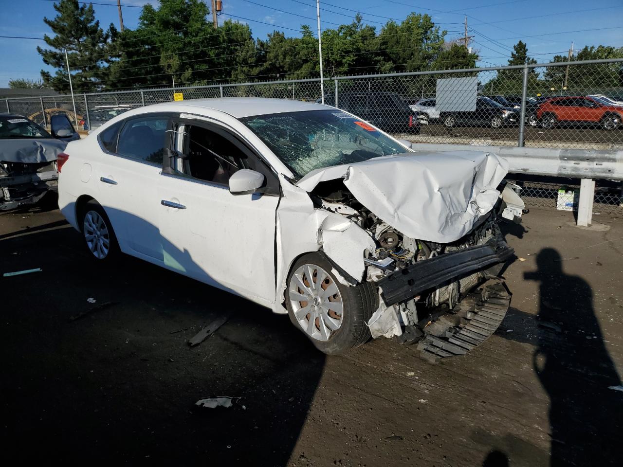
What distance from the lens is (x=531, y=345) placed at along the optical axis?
3836 mm

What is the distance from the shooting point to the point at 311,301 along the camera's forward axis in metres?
3.60

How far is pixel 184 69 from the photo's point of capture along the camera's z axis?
133 feet

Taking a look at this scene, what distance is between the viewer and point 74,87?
140ft

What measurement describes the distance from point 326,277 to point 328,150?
50.5 inches

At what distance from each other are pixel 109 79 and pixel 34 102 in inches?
794

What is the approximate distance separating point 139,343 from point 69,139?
6.74m

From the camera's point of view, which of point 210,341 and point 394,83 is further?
point 394,83

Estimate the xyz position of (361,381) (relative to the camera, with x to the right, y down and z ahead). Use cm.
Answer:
(34, 102, 337)

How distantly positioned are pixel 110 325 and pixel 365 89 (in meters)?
8.84

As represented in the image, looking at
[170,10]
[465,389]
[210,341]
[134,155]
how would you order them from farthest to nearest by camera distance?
[170,10] → [134,155] → [210,341] → [465,389]

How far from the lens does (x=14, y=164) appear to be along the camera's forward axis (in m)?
8.04

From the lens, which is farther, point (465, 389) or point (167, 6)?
point (167, 6)

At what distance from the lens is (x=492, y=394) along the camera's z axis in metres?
3.20

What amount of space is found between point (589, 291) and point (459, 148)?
3.37 m

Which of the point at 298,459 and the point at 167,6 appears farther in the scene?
the point at 167,6

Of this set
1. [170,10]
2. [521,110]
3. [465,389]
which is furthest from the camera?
[170,10]

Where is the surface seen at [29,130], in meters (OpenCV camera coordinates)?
(-5.23, -1.92, 9.11)

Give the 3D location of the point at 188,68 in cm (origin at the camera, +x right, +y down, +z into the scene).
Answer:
(-1022, -1368, 4062)

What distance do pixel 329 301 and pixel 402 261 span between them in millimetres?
605

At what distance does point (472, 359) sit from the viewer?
365 centimetres

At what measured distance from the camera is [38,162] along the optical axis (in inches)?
325

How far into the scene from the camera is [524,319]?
4277mm
